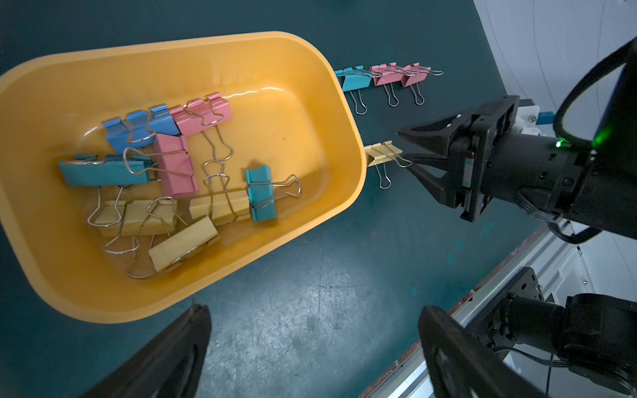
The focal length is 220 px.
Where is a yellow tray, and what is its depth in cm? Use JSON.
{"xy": [290, 129], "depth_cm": 25.6}
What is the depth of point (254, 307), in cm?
21.8
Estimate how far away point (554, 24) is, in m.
0.405
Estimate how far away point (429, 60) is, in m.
0.371
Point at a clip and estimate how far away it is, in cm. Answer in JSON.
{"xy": [87, 171], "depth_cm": 16.4}
